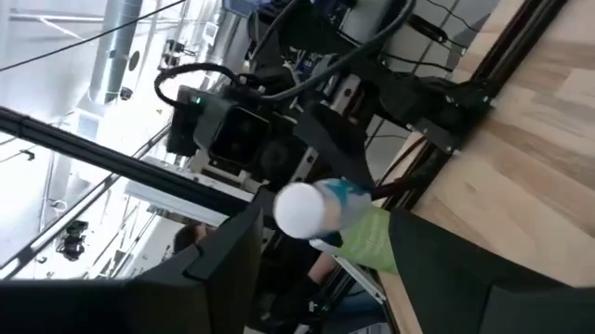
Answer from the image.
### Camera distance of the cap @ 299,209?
approximately 123 mm

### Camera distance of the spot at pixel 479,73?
approximately 586 mm

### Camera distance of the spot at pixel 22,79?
approximately 2822 mm

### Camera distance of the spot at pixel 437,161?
approximately 605 mm

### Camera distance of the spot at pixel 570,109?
approximately 412 mm

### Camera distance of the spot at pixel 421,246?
approximately 82 mm

